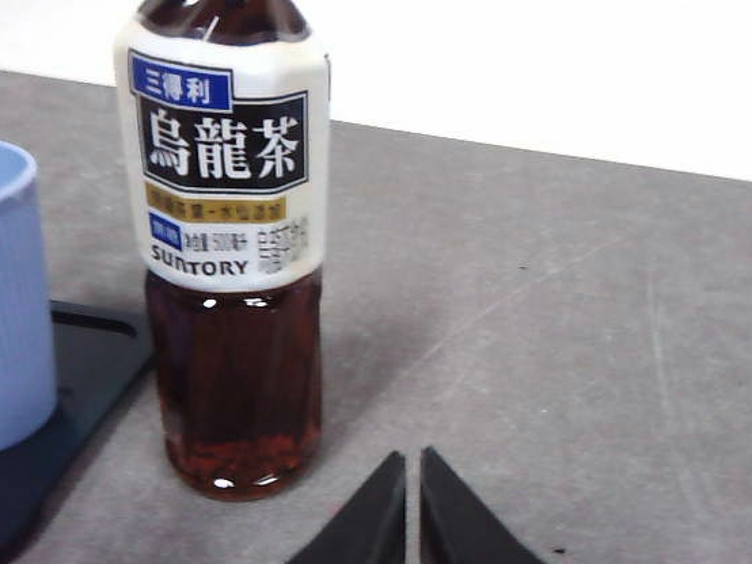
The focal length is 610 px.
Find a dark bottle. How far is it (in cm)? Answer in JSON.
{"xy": [230, 259], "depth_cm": 18.9}
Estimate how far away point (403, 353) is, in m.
0.347
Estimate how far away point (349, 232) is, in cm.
46.1
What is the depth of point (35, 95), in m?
0.617
